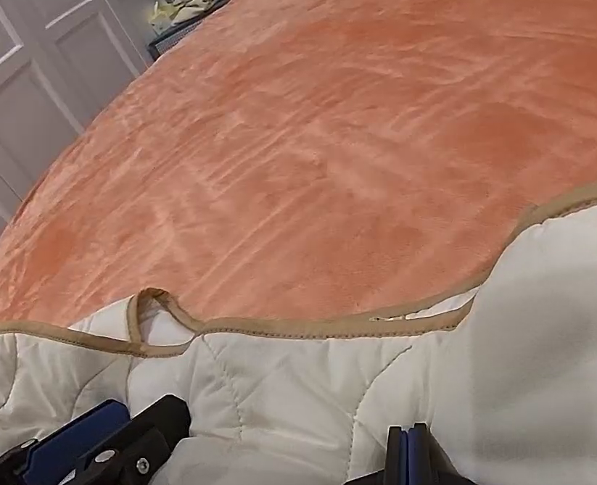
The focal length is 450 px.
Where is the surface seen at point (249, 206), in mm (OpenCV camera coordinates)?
(-26, -19, 242)

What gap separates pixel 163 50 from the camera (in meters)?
1.657

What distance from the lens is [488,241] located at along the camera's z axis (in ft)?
0.495

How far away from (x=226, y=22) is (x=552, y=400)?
36.46 inches

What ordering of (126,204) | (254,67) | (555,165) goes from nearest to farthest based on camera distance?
(555,165) → (126,204) → (254,67)

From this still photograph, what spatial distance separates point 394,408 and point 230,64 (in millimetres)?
489

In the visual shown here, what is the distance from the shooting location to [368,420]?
11.7 cm

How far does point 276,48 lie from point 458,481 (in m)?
0.481

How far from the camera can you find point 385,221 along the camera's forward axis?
0.184m

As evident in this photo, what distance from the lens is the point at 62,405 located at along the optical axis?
0.171 meters

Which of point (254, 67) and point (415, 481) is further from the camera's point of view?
point (254, 67)

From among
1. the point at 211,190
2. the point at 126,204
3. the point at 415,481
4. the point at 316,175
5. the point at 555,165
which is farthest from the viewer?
the point at 126,204

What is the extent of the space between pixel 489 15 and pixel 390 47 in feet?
0.289

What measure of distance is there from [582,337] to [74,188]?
0.496m

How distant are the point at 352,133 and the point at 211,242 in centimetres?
9.7

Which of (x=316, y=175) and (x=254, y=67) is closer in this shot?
(x=316, y=175)

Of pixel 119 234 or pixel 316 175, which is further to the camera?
pixel 119 234

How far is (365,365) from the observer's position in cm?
12.9

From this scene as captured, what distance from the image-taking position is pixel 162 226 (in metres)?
0.280

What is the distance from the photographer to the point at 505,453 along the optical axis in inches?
3.36

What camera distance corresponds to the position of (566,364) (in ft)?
0.263

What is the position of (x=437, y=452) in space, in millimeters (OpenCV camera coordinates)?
(33, 52, 99)

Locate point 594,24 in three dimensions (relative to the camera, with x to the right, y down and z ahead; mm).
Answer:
(194, -172, 246)
